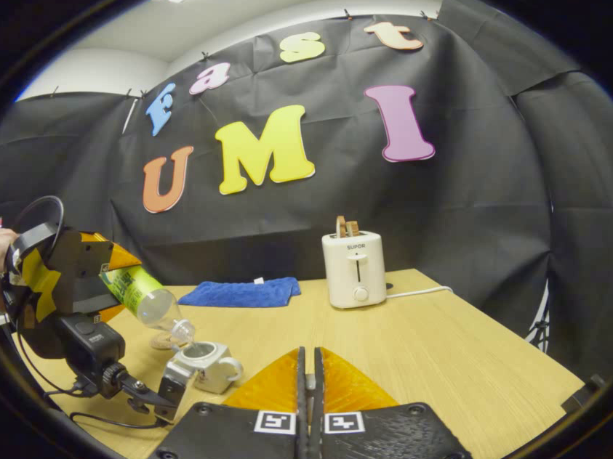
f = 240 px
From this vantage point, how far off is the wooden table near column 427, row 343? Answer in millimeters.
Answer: About 256 millimeters
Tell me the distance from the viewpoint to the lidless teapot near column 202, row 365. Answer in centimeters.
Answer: About 18.5 centimeters
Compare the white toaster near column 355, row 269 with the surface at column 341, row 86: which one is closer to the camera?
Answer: The white toaster near column 355, row 269
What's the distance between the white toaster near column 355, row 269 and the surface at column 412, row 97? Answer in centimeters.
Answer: About 61.6 centimeters
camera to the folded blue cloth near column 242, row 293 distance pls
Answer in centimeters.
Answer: About 60.2 centimeters
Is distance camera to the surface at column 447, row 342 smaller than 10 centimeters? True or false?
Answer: False
